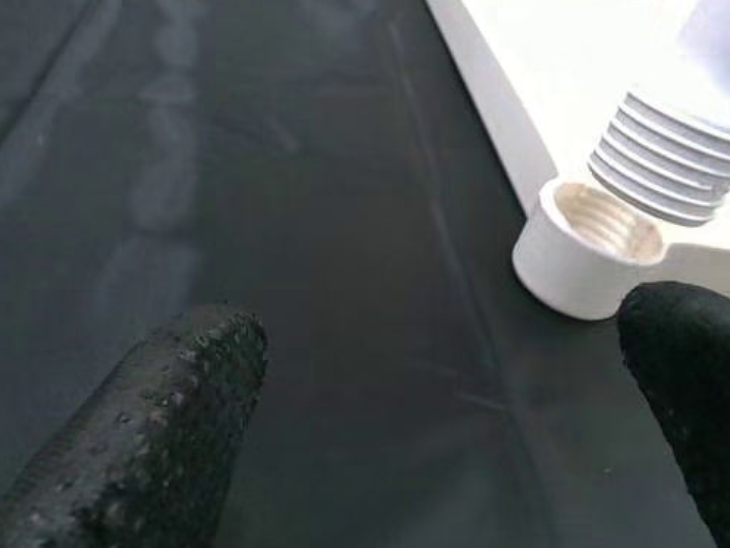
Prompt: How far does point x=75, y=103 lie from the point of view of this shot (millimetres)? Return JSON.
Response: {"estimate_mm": 252}

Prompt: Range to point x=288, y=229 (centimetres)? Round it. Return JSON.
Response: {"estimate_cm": 23}

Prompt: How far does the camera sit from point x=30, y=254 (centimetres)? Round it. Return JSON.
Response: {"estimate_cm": 19}

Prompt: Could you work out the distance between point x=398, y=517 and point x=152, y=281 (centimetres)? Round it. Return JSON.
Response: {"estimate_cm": 11}

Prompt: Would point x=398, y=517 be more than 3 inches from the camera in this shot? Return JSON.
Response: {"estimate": true}

